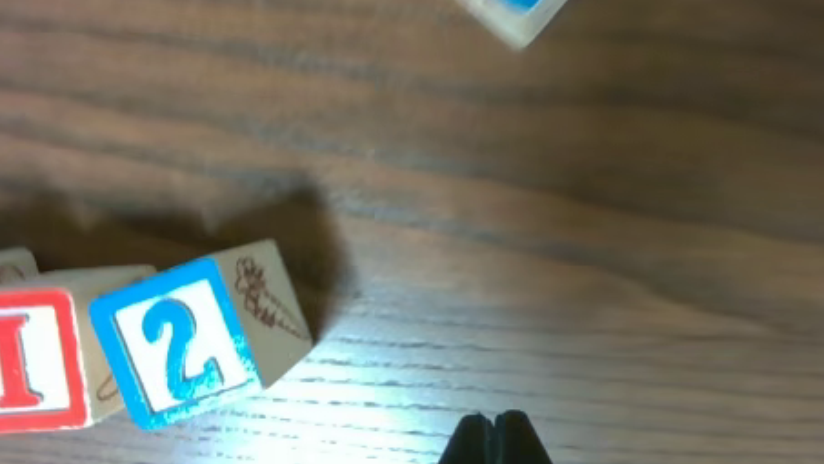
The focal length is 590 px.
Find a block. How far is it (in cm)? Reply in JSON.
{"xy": [202, 332], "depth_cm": 11.8}
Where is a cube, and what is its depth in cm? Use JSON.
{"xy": [31, 383], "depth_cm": 12.2}
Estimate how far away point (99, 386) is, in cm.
12.3
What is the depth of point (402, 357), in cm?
14.8
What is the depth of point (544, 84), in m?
0.14
